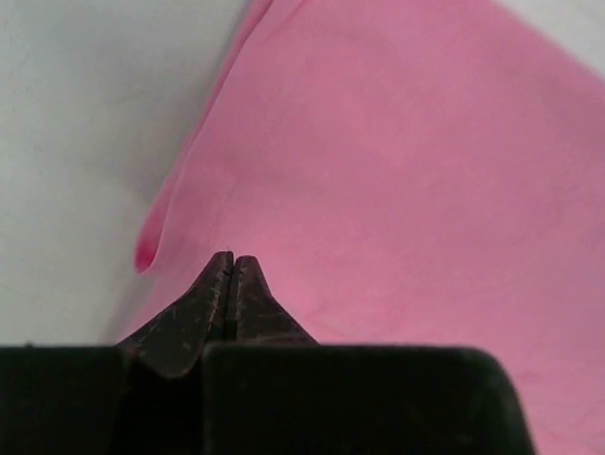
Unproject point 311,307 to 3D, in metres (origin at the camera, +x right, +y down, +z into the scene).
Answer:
(0.004, 0.035, 0.220)

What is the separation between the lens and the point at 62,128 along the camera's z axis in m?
0.189

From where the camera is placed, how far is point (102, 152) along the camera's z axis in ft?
0.633

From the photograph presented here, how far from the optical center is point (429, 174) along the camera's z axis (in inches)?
8.04

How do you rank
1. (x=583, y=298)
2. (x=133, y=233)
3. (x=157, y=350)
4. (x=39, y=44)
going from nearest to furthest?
(x=157, y=350), (x=39, y=44), (x=133, y=233), (x=583, y=298)

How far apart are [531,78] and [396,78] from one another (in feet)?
0.170

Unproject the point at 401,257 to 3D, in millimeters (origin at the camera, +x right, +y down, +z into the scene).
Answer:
(41, 12, 215)

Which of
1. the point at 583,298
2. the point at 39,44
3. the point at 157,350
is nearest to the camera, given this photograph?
the point at 157,350

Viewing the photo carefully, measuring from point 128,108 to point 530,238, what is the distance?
174 mm

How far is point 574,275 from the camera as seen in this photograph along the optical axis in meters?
0.223

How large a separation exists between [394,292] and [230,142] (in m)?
0.096

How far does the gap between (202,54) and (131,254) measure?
0.089 metres

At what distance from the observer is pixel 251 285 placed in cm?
11.5

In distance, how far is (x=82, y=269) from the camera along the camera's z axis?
20.9 centimetres

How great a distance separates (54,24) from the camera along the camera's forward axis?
0.576ft

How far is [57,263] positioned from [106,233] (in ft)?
0.090

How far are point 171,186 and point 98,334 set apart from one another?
0.080m

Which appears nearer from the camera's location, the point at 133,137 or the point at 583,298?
the point at 133,137

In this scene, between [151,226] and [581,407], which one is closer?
[151,226]

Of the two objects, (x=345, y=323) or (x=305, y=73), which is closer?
(x=305, y=73)

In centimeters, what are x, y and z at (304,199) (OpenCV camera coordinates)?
(0.0, -1.2, 20.4)

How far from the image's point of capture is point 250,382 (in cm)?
3.3

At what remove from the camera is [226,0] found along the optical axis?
177 millimetres
